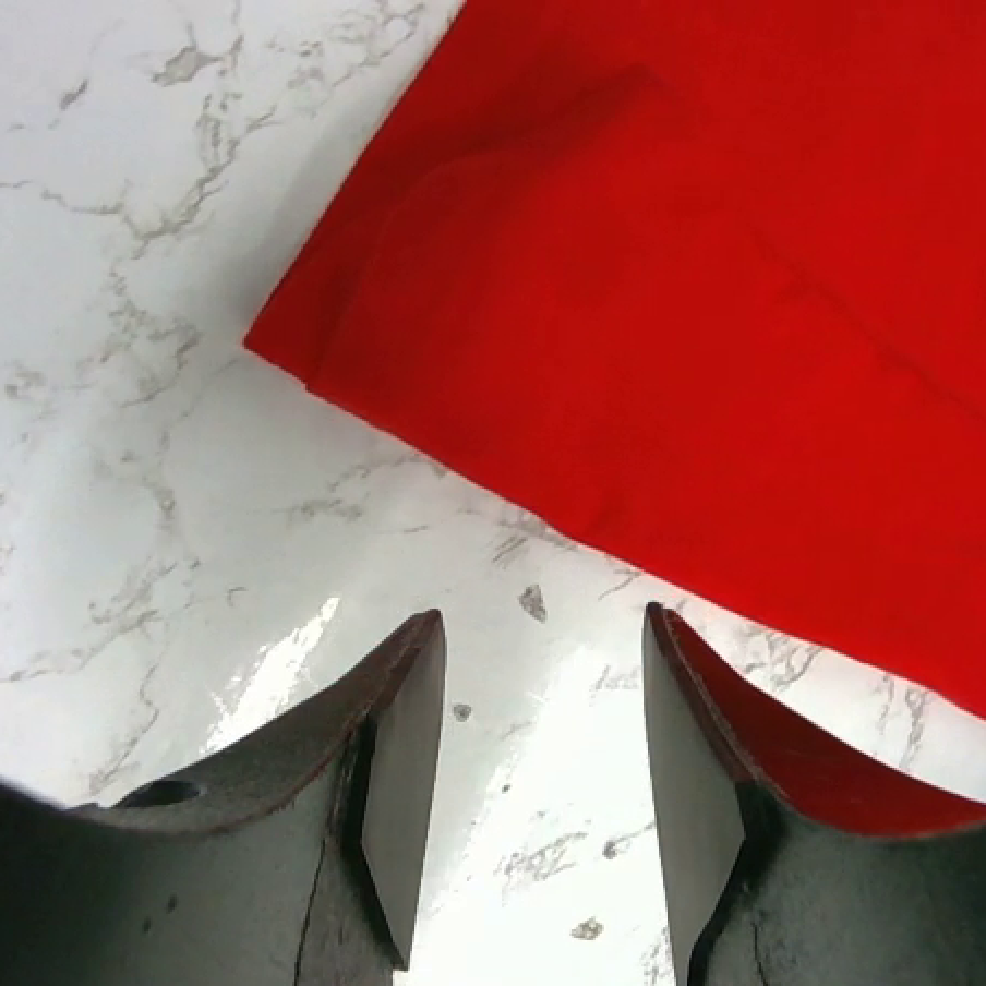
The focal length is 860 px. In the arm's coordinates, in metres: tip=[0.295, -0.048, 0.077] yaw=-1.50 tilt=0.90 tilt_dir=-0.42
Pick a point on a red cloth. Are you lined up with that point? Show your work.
Red cloth: at (830, 306)
Spot straight below the gripper: (402, 577)
Gap right in the image ≈ 0.136 m
Gap up in the image ≈ 0.072 m
Image right, in the arm's axes = (cos(yaw), sin(yaw)) = (cos(-1.50), sin(-1.50)) = (0.071, -0.997)
Image up, in the arm's axes = (-sin(yaw), cos(yaw)) = (0.997, 0.071)
Move = gap right * image right + gap up * image up = 0.136 * (0.071, -0.997) + 0.072 * (0.997, 0.071) = (0.081, -0.130) m
Goal = tip + move = (0.295, -0.048) + (0.081, -0.130) = (0.376, -0.178) m
Distance to move = sqrt(0.081^2 + (-0.130)^2) = 0.153 m
Lined up (within 0.02 m)? 0.153 >= 0.02, so no
